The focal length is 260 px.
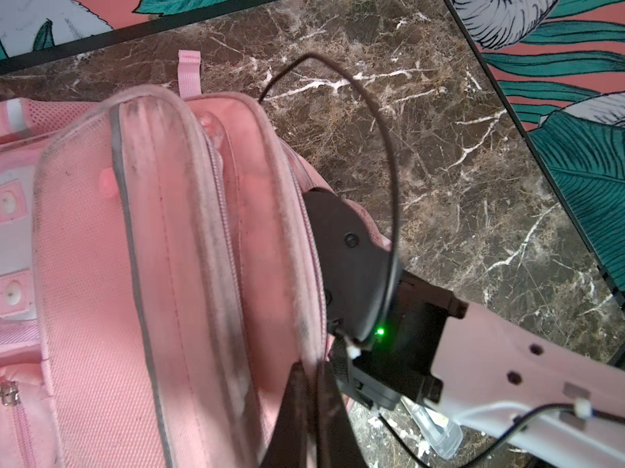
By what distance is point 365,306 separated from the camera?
0.377 feet

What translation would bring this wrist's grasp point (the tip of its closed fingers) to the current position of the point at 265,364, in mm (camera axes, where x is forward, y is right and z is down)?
(3, -16, -3)

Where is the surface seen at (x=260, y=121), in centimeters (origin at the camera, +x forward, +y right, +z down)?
(11.8, -2.4, -4.8)

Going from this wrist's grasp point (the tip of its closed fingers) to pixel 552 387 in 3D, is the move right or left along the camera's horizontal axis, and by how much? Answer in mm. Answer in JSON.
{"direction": "right", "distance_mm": 113}

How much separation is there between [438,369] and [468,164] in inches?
14.60

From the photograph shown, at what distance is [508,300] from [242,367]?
444 millimetres

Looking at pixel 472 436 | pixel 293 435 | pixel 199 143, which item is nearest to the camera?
pixel 293 435

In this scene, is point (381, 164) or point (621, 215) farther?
point (621, 215)

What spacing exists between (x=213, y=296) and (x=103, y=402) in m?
0.079

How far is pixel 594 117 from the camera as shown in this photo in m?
0.431

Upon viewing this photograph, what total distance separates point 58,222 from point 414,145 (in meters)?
0.411

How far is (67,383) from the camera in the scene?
124mm

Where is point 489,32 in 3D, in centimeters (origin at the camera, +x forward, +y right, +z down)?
(49.8, 34.3, -36.4)

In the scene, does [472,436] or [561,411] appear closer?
[561,411]

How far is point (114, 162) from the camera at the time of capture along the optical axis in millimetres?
120

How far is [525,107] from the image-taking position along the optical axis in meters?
0.505

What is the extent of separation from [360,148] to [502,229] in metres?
0.261

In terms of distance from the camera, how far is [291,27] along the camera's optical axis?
37.9 centimetres

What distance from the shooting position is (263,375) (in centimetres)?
9.9

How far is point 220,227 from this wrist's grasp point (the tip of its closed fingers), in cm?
6.1

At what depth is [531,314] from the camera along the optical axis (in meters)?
0.407

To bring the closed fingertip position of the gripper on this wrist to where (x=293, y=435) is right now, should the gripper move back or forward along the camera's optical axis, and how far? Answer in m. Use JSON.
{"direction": "back", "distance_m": 0.031}

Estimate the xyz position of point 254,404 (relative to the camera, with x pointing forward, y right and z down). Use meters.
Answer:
(0.099, -0.022, 0.059)

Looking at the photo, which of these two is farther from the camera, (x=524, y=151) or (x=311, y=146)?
(x=524, y=151)

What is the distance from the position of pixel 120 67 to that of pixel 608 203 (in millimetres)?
788

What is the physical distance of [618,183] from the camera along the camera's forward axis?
17.48 inches

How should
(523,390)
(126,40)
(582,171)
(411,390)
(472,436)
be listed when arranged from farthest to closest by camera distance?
(582,171)
(472,436)
(126,40)
(411,390)
(523,390)
